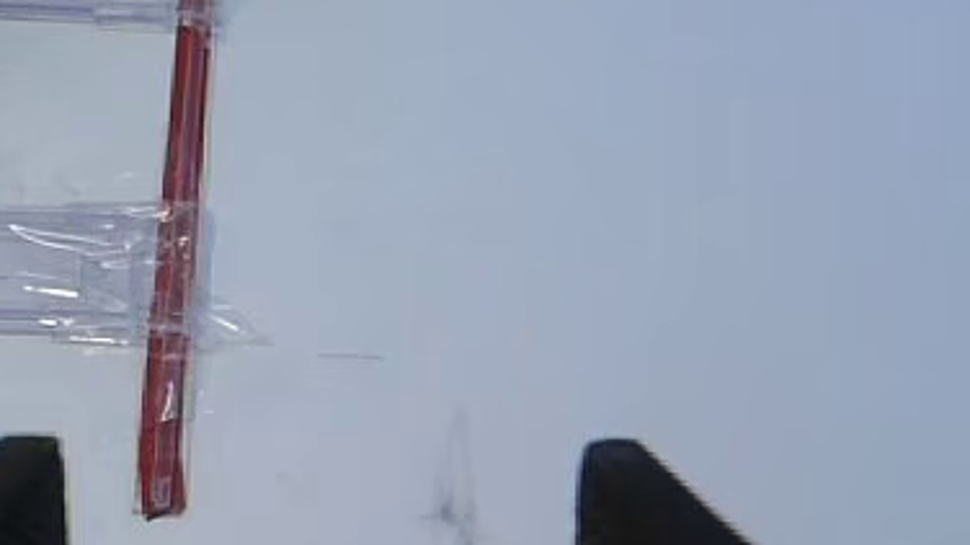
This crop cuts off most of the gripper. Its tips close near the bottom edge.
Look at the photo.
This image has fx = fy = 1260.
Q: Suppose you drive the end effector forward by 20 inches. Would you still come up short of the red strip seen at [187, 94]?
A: No
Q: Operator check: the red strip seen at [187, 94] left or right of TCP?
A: Pretty sure it's left.
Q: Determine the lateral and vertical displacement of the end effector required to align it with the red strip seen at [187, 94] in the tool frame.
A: Go 1.5 inches left and 1.4 inches down.
